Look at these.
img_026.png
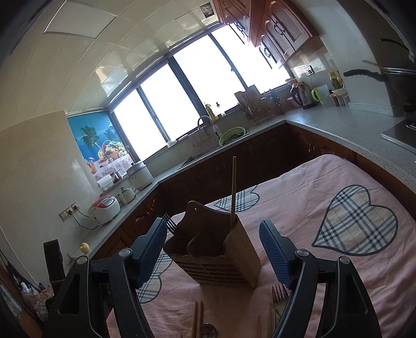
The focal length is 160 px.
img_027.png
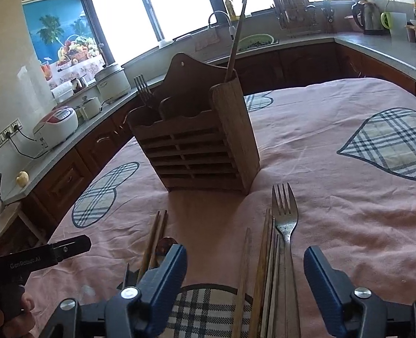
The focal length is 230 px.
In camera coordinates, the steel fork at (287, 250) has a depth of one hundred ninety-two millimetres.
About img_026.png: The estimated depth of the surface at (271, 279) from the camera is two hundred forty-three millimetres.
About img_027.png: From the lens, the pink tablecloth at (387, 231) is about one hundred fifty-six millimetres away.
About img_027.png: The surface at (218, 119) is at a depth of two hundred thirty-three millimetres.
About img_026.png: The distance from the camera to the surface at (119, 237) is one thousand twenty millimetres.
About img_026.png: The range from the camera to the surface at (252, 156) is one thousand four hundred six millimetres.
